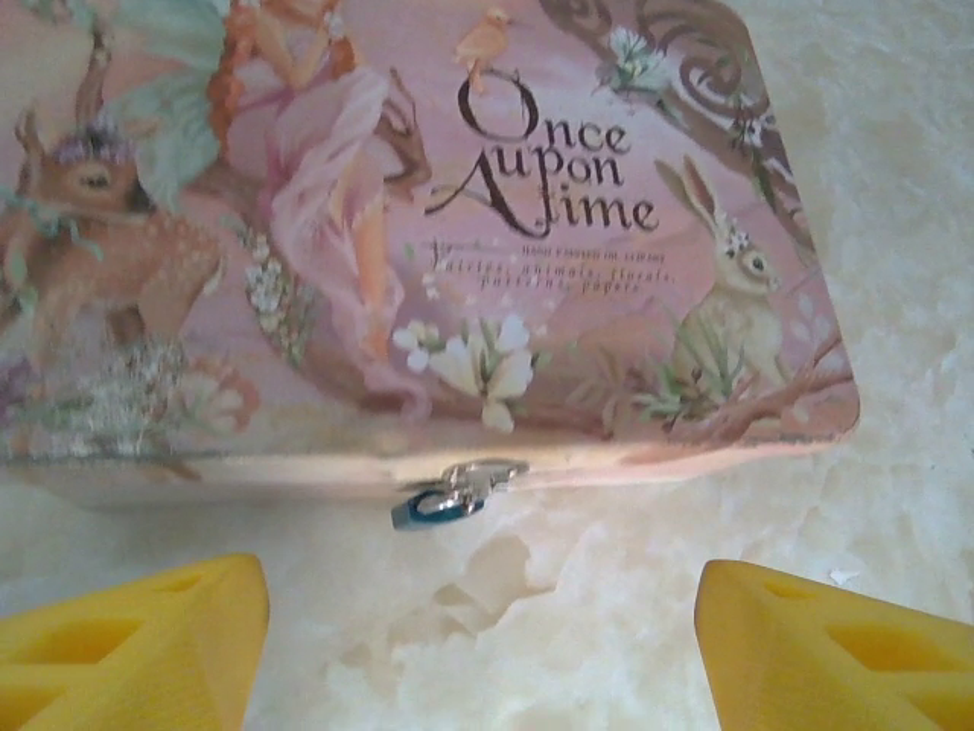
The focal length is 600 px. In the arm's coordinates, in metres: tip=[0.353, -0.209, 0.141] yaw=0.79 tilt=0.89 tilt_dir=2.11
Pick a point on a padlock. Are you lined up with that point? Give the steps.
Padlock: at (452, 497)
Spot straight below the gripper: (368, 606)
Error right in the image ~ 0.013 m
Error up in the image ~ 0.027 m
Image right, in the arm's axes = (cos(yaw), sin(yaw)) = (cos(0.79), sin(0.79)) = (0.704, 0.710)
Image up, in the arm's axes = (-sin(yaw), cos(yaw)) = (-0.710, 0.704)
Move = error right * image right + error up * image up = 0.013 * (0.704, 0.710) + 0.027 * (-0.710, 0.704) = (-0.010, 0.028) m
Goal = tip + move = (0.353, -0.209) + (-0.010, 0.028) = (0.343, -0.181) m
Distance to move = sqrt((-0.010)**2 + 0.028**2) = 0.030 m
Lined up (within 0.02 m)? 0.030 >= 0.02, so no
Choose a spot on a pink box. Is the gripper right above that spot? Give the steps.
Pink box: at (458, 229)
Spot straight below the gripper: (368, 606)
Error right in the image ~ 0.005 m
Error up in the image ~ 0.095 m
Image right, in the arm's axes = (cos(yaw), sin(yaw)) = (cos(0.79), sin(0.79)) = (0.704, 0.710)
Image up, in the arm's axes = (-sin(yaw), cos(yaw)) = (-0.710, 0.704)
Move = error right * image right + error up * image up = 0.005 * (0.704, 0.710) + 0.095 * (-0.710, 0.704) = (-0.064, 0.070) m
Goal = tip + move = (0.353, -0.209) + (-0.064, 0.070) = (0.289, -0.139) m
Distance to move = sqrt((-0.064)**2 + 0.070**2) = 0.095 m
Lined up (within 0.02 m)? 0.095 >= 0.02, so no
